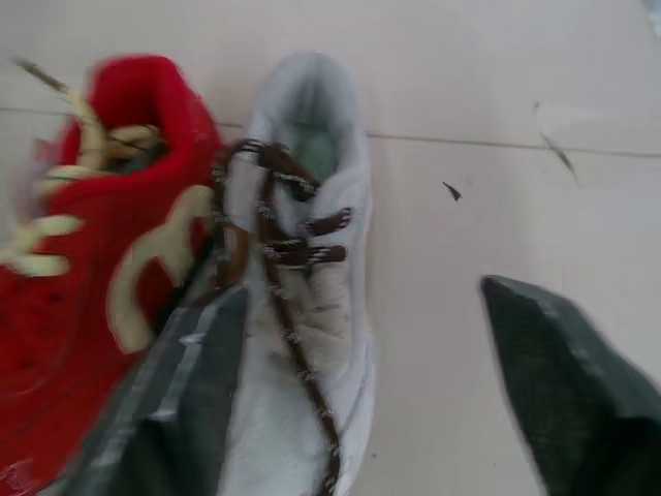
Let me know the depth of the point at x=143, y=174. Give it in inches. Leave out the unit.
5.2
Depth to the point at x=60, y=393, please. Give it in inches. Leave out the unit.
4.8
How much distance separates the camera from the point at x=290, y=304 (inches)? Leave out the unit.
5.3
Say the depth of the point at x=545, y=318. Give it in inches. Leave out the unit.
2.9
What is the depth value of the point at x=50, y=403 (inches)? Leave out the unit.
4.7
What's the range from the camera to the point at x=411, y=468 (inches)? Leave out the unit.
5.5
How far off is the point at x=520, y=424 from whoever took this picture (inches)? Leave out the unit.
3.1
